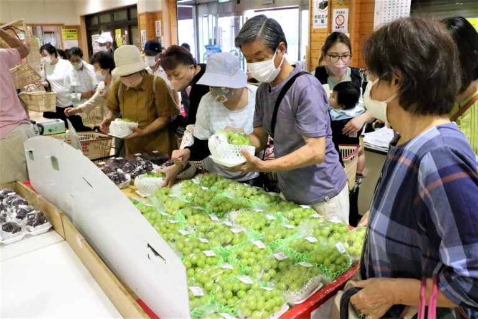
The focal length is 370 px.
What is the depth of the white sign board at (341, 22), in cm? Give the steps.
Edges: (340, 8), (339, 31)
True size ≈ 33.0 cm
Apparent size = √((340 - 339)² + (31 - 8)²) = 23 px
Depth = focal length × true size / apparent size = 370 × 33.0 / 23 = 530.9 cm
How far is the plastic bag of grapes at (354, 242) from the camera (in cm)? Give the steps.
Edges: (361, 227), (353, 262)
True size ≈ 14.1 cm
Apparent size = √((361 - 353)² + (262 - 227)²) = 36 px
Depth = focal length × true size / apparent size = 370 × 14.1 / 36 = 144.9 cm
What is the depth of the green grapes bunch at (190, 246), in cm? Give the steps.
Edges: (176, 249), (206, 241)
True size ≈ 12.6 cm
Apparent size = √((206 - 176)² + (249 - 241)²) = 31 px
Depth = focal length × true size / apparent size = 370 × 12.6 / 31 = 150.4 cm
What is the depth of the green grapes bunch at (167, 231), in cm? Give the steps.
Edges: (154, 226), (181, 226)
True size ≈ 11.8 cm
Apparent size = 181 - 154 = 27 px
Depth = focal length × true size / apparent size = 370 × 11.8 / 27 = 161.7 cm
